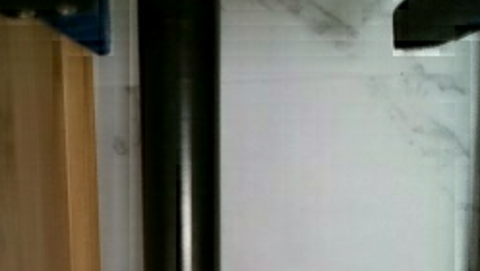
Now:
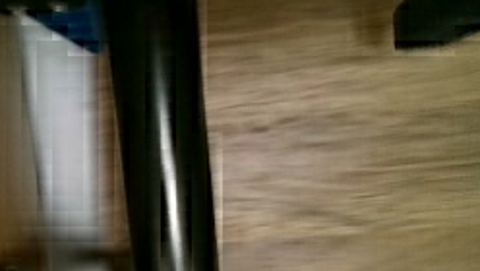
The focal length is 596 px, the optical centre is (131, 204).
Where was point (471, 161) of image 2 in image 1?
out of view
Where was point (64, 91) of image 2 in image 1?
[448, 192]
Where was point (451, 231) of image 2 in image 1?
out of view
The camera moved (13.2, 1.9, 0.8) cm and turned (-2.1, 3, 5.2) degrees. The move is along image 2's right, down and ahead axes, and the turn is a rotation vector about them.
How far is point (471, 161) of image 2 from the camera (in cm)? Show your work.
In image 1: out of view, so can't triangulate
Estimated depth ≈ 20.3 cm
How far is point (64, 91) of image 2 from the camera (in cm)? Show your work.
In image 1: (448, 192)
Lens distortion: small
With the camera's turn undone = (448, 192) rotated by (2.1, -3, -5.2) degrees = (406, 144)
Disparity in x = 406 - 64 = 342 px
Pixels from centre = 406 - 131 = 275 px
Depth = (focal length · move right - pixels from centre · move ahead) / disparity = (596 · 13.2 - 275 · 0.8) / 342 = (7867.2 - 220) / 342 = 7647.2 / 342 = 22.4 cm
